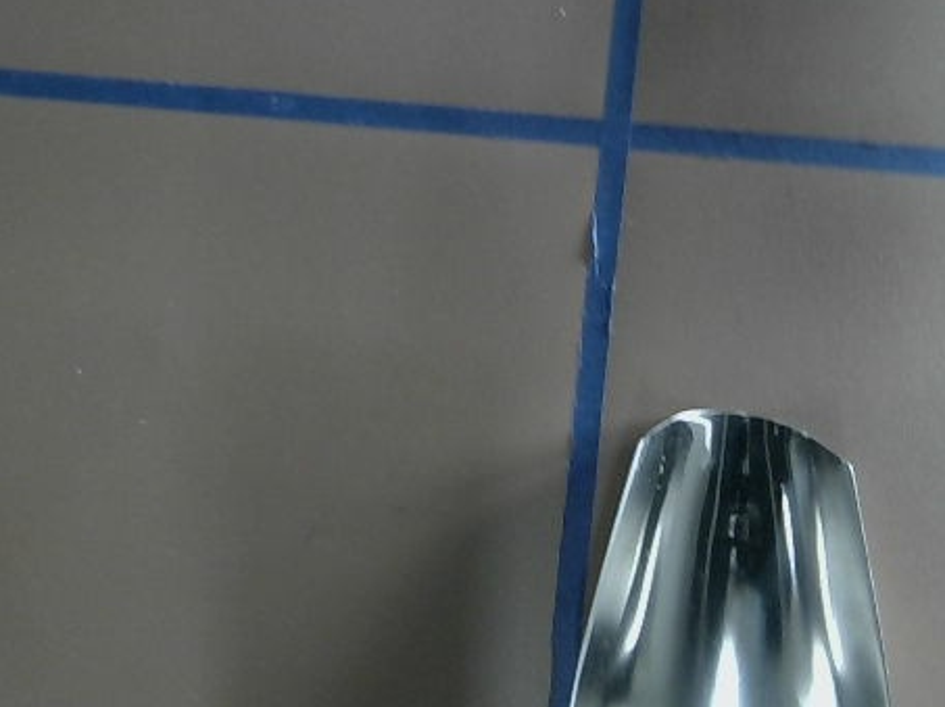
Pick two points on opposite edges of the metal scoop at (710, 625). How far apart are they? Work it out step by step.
Real span ~ 9.3 cm
Edge pixels: (589, 625), (877, 625)
Apparent span = 877 - 589 = 288 px
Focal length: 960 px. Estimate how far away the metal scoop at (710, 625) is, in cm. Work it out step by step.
Distance = focal length * real span / apparent span = 960 * 9.3 / 288 = 31.0 cm
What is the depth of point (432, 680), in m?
0.339
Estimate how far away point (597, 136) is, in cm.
34.5
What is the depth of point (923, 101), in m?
0.341
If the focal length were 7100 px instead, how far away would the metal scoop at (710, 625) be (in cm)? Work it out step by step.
Distance = focal length * real span / apparent span = 7100 * 9.3 / 288 = 229.3 cm
